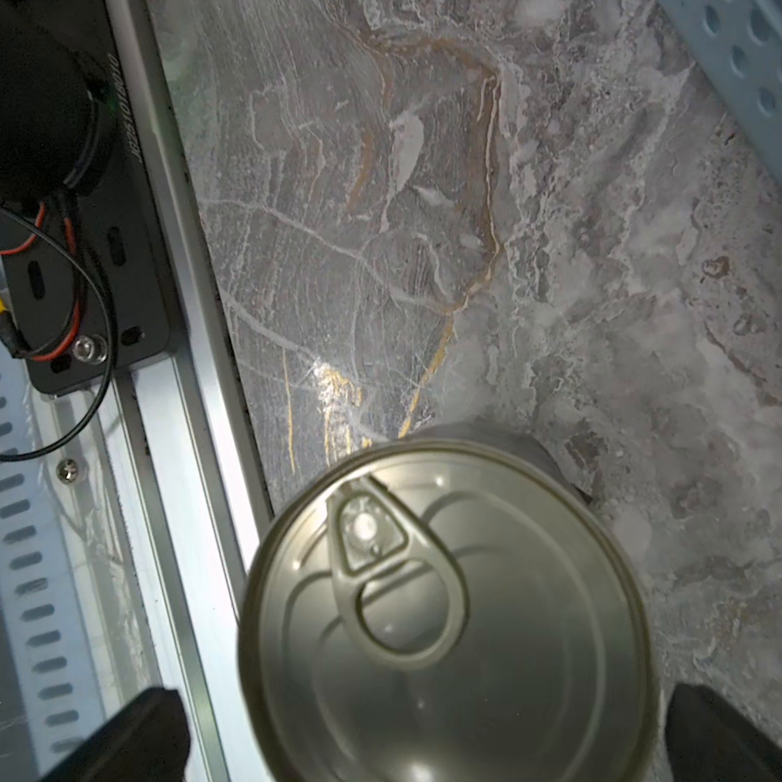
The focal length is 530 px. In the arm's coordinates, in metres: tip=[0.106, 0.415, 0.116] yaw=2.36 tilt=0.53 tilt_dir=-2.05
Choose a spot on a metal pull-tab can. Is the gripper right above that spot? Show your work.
Metal pull-tab can: pixel (446, 659)
Going straight down, the gripper lands at: (434, 713)
Gap right in the image ~ 0.003 m
Gap up in the image ~ 0.010 m
Image right, in the arm's axes = (cos(yaw), sin(yaw)) = (cos(2.36), sin(2.36)) = (-0.710, 0.704)
Image up, in the arm's axes = (-sin(yaw), cos(yaw)) = (-0.704, -0.710)
Move = gap right * image right + gap up * image up = 0.003 * (-0.710, 0.704) + 0.010 * (-0.704, -0.710) = (-0.009, -0.005) m
Target = tip + move = (0.106, 0.415) + (-0.009, -0.005) = (0.097, 0.410) m
Distance to move = sqrt((-0.009)**2 + (-0.005)**2) = 0.010 m
Lined up (within 0.02 m)? 0.010 < 0.02, so yes
